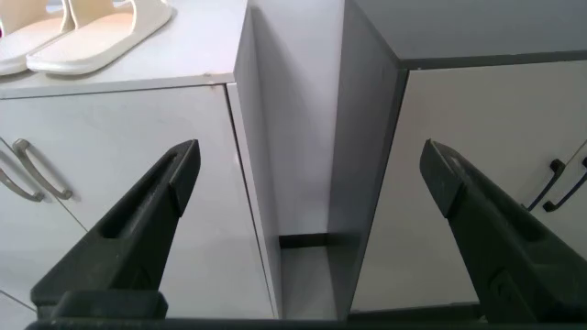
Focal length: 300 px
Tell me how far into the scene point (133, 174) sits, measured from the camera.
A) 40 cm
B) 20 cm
A
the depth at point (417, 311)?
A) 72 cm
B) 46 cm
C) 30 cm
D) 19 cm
A
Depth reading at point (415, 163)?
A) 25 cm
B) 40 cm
B
